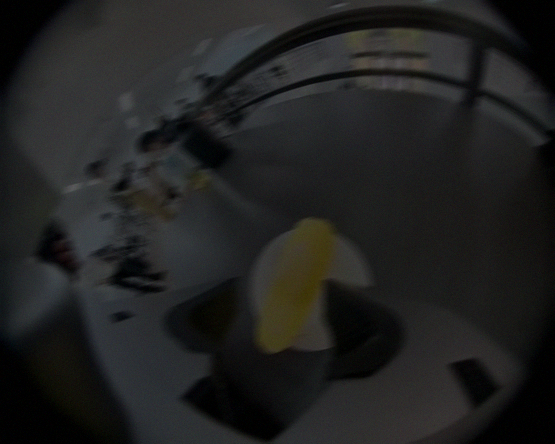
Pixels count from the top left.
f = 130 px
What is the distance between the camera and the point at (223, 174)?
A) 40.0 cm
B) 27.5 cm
A
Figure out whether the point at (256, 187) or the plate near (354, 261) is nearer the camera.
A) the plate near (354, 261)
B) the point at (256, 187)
A
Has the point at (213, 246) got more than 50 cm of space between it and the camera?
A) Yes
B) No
B
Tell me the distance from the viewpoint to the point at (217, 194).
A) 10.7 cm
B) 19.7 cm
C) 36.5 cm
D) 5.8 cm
C
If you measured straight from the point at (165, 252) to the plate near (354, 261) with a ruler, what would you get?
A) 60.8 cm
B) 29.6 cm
A
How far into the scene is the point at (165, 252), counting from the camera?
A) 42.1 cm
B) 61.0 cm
A
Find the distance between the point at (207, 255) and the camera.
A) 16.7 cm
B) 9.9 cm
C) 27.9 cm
C
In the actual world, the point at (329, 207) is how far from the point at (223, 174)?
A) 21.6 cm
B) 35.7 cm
B
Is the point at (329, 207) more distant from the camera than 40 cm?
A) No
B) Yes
A
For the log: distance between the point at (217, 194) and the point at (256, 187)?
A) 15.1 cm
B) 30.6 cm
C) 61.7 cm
A
